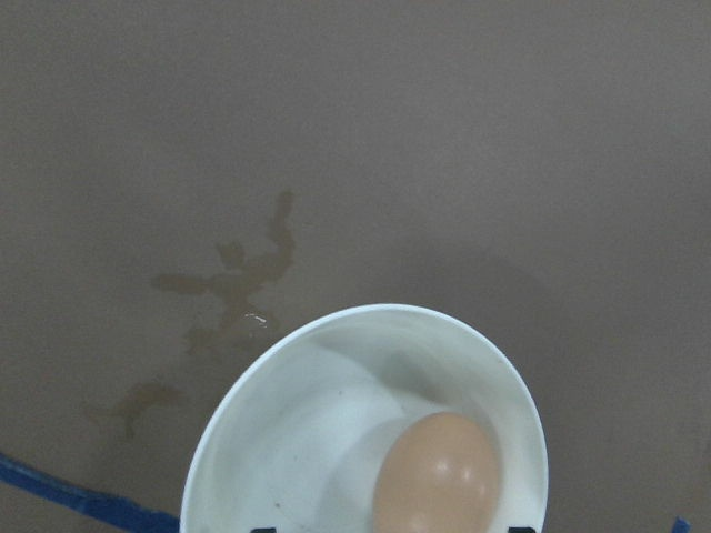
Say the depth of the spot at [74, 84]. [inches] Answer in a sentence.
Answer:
From the viewpoint of this photo, the spot at [74, 84] is 6.8 inches away.
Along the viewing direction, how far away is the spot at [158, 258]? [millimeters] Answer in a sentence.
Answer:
The spot at [158, 258] lies at roughly 181 millimeters from the camera.
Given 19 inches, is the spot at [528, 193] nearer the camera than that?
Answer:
Yes
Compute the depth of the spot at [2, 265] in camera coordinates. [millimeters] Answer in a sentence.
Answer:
The estimated depth of the spot at [2, 265] from the camera is 164 millimeters.
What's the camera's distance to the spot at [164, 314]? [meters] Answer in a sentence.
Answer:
The spot at [164, 314] sits 0.181 meters from the camera.
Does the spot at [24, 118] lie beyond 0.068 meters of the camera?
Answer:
Yes
